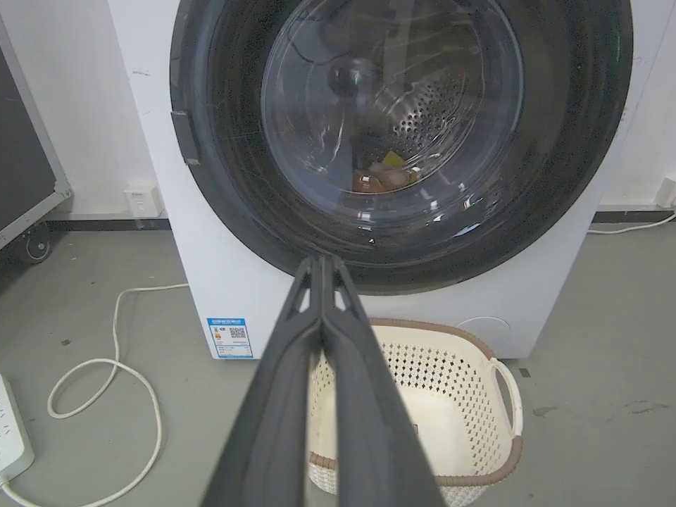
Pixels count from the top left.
- how far is pixel x=619, y=198 from pixel x=12, y=334 in real life
I need it in centimeters.
- 175.2 cm.
- What's the camera depth reading for pixel x=260, y=163 (centimeters)?
- 44.4 cm.
- how much behind pixel x=470, y=124 is pixel x=12, y=334
I need it in centimeters.
- 34.0 cm.
- In the actual world, pixel x=583, y=166 is how far from pixel x=470, y=124 (centimeters)?
- 14.1 cm.
- Depth of pixel x=58, y=378 from the viewer (centimeters)?
- 68.9 cm.
- Which is farther away in this picture, pixel x=619, y=198 or pixel x=583, y=166?
- Pixel x=619, y=198.
